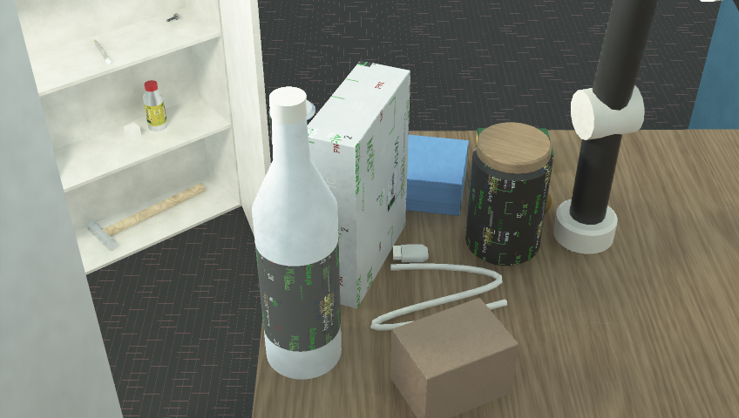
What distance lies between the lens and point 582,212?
1.026 metres

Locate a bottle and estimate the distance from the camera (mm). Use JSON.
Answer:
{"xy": [297, 249], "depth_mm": 796}

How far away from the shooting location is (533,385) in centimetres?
89.6

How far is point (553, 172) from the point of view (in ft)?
3.836

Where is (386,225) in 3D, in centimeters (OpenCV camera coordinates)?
(1.9, 1.8, 100.8)

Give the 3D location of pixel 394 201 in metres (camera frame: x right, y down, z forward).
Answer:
(0.027, -0.008, 1.016)

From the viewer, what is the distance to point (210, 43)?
2135 millimetres

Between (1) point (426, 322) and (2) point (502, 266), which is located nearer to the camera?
(1) point (426, 322)

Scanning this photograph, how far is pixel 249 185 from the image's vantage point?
2170 mm

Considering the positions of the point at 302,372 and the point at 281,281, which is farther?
the point at 302,372

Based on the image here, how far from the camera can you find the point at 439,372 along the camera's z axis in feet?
2.682

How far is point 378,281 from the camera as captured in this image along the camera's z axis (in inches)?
39.80

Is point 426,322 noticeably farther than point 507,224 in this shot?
No

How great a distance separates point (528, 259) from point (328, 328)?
10.73 inches

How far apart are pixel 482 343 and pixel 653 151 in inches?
19.37

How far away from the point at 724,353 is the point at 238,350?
124.9 cm

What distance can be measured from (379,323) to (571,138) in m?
0.433

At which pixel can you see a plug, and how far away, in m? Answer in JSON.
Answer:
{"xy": [410, 252], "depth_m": 1.030}

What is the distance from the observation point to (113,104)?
7.131ft
